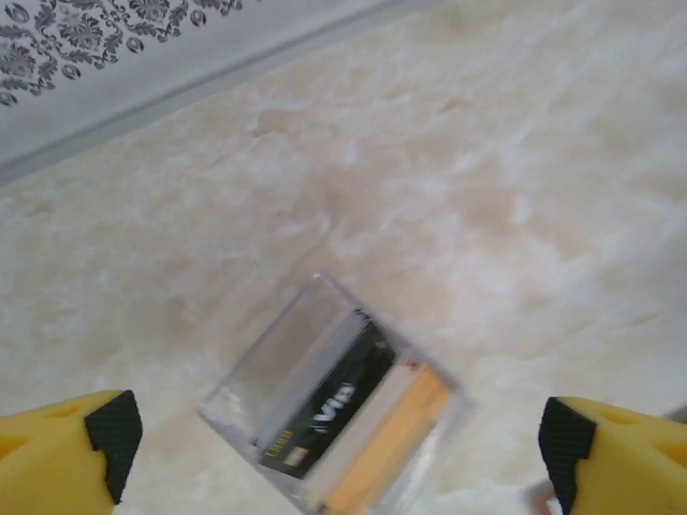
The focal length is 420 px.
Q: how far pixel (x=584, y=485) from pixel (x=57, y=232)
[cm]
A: 40.2 centimetres
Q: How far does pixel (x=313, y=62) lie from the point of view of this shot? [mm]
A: 383 millimetres
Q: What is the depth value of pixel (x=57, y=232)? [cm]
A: 35.5 centimetres
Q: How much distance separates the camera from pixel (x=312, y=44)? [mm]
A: 392 millimetres
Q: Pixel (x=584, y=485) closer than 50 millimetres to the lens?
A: no
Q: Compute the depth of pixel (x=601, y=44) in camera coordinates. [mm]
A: 347 millimetres
